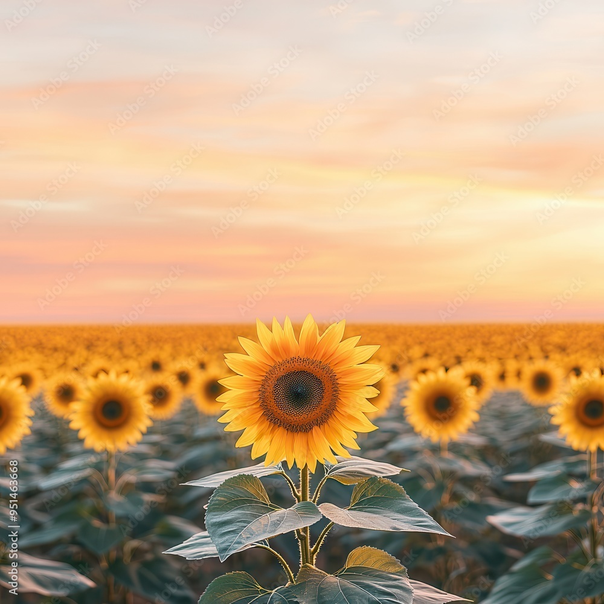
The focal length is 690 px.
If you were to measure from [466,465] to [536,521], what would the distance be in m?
2.48

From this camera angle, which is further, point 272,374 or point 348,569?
point 272,374

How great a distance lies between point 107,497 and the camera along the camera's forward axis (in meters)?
7.18

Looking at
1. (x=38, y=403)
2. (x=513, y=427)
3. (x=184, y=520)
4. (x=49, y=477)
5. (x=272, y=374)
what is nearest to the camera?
(x=272, y=374)

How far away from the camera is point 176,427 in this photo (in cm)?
1310

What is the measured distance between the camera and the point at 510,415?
48.8ft

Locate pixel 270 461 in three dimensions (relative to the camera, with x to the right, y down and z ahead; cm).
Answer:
(-12, 61, 264)

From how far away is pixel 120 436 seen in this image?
8.03 meters

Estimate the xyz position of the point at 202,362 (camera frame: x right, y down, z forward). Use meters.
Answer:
(-2.12, 1.30, 14.64)

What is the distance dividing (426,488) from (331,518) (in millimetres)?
6477

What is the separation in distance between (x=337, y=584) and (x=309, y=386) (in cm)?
77

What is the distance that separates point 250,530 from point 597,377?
5669mm

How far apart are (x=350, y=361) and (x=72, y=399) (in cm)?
1002

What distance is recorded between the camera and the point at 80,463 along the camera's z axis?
7219 millimetres

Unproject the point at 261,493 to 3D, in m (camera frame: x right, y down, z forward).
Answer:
(-0.13, 0.64, 2.28)

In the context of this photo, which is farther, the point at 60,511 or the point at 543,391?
the point at 543,391

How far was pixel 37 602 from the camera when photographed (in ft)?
26.8

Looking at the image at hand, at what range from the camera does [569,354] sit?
23516 millimetres

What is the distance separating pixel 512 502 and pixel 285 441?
1005 centimetres

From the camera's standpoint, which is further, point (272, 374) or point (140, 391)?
point (140, 391)

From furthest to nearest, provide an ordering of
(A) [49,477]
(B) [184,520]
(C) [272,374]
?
(B) [184,520] → (A) [49,477] → (C) [272,374]

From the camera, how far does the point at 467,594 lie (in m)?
7.61

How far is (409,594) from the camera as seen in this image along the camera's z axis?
1.99m
